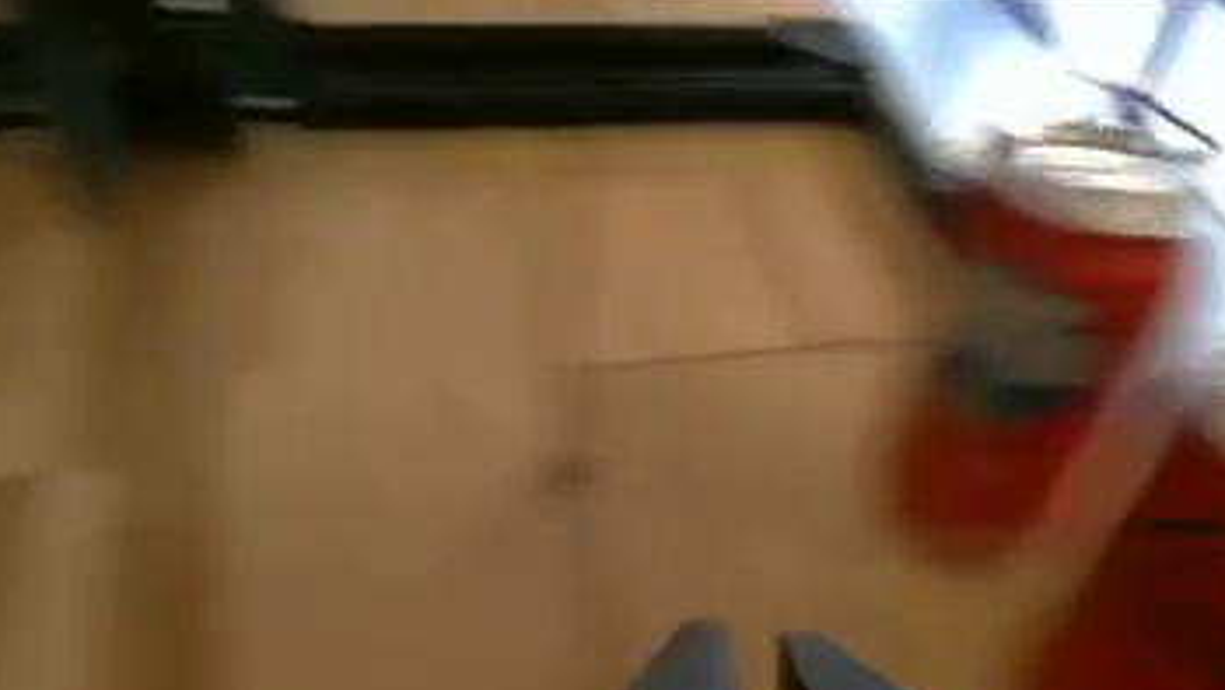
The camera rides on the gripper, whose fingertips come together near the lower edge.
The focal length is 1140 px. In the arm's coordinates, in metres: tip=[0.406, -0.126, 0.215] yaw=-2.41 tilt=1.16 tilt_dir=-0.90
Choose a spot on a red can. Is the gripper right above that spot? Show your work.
Red can: pixel (1065, 208)
Where the gripper would land: below the picture
Error right in the picture: about 0.092 m
Error up in the picture: about 0.178 m
Picture right, in the arm's axes = (cos(yaw), sin(yaw)) = (cos(-2.41), sin(-2.41)) = (-0.744, -0.668)
Picture up, in the arm's axes = (-sin(yaw), cos(yaw)) = (0.668, -0.744)
Move = error right * picture right + error up * picture up = 0.092 * (-0.744, -0.668) + 0.178 * (0.668, -0.744) = (0.050, -0.194) m
New position = tip + move = (0.406, -0.126) + (0.050, -0.194) = (0.456, -0.320) m
Length of the move = sqrt(0.050^2 + (-0.194)^2) = 0.200 m
Lined up (within 0.02 m)? 0.200 >= 0.02, so no
